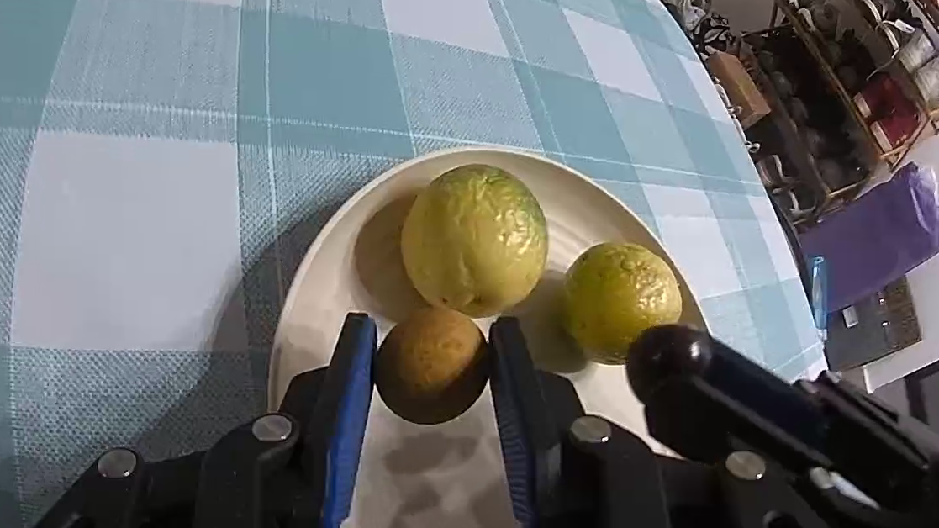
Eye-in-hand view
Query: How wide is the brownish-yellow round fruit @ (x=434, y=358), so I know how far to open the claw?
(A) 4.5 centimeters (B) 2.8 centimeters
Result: B
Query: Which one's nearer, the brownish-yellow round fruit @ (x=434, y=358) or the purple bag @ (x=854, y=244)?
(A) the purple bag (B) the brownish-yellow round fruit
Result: B
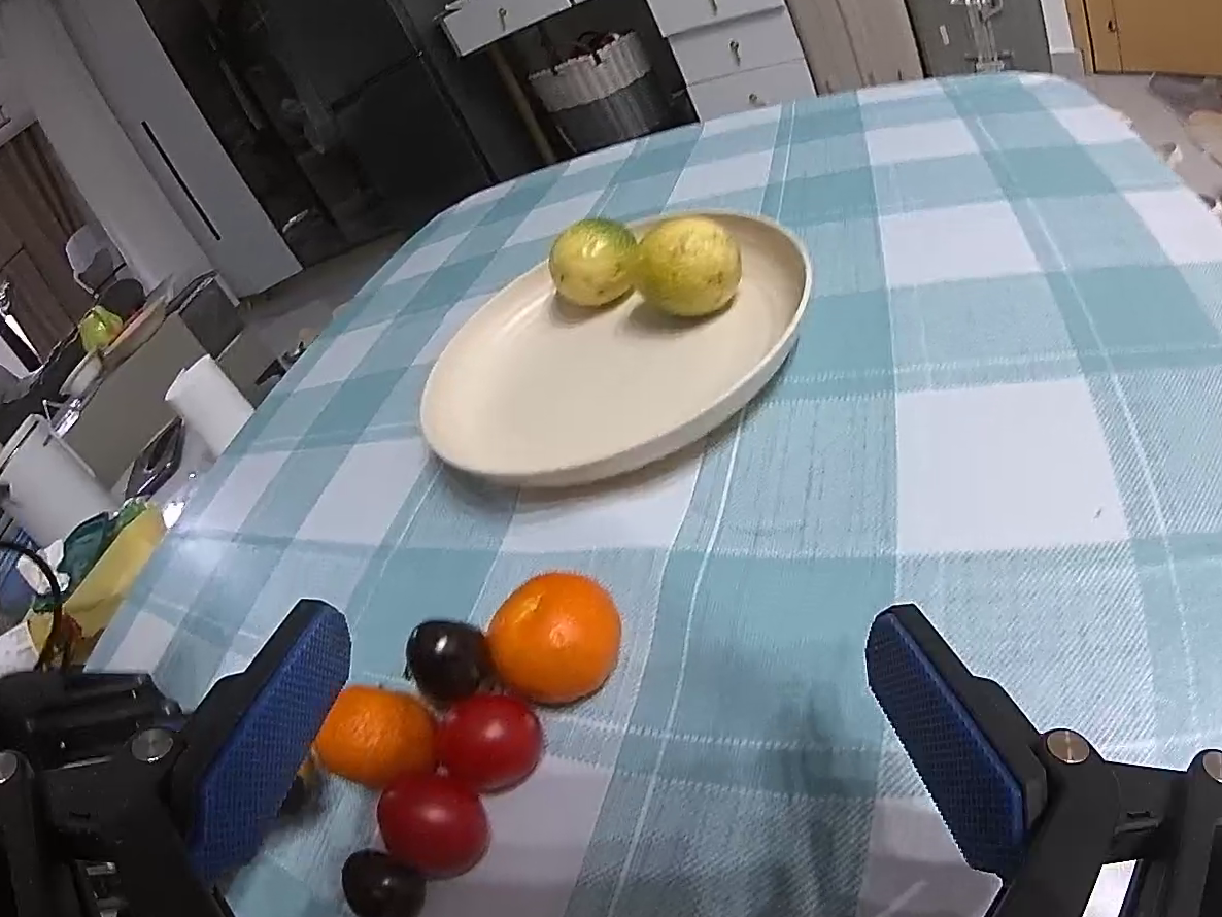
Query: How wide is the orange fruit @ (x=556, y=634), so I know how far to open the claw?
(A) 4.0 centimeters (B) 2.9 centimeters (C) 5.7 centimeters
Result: A
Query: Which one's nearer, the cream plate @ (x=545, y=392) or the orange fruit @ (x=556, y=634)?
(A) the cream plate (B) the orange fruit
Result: B
